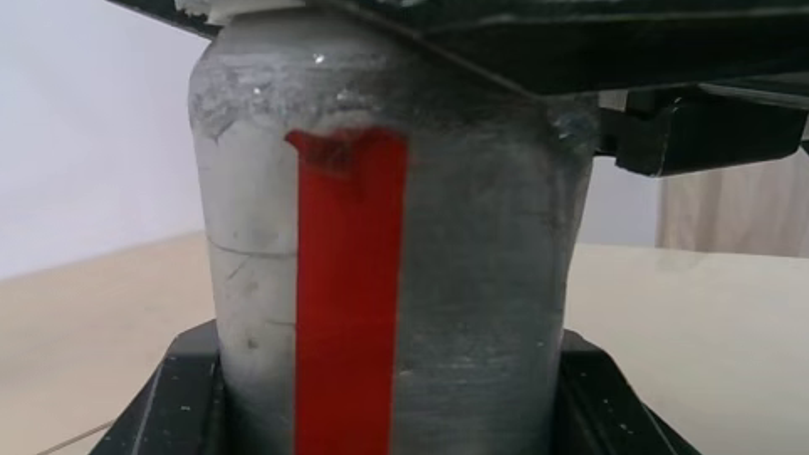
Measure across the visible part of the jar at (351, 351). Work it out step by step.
Real size ≈ 3.6 cm
Endpoints: (220, 335), (555, 378)
Size in pixels = √((555 − 220)² + (378 − 335)²) = 338 px
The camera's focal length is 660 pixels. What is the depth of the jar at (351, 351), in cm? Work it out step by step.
Depth = focal length × real size ÷ size in pixels = 660 × 3.6 ÷ 338 = 7.0 cm
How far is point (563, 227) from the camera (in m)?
0.064
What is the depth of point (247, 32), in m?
0.061
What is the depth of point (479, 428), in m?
0.066
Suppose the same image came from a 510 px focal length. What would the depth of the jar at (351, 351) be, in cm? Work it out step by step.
Depth = focal length × real size ÷ size in pixels = 510 × 3.6 ÷ 338 = 5.4 cm
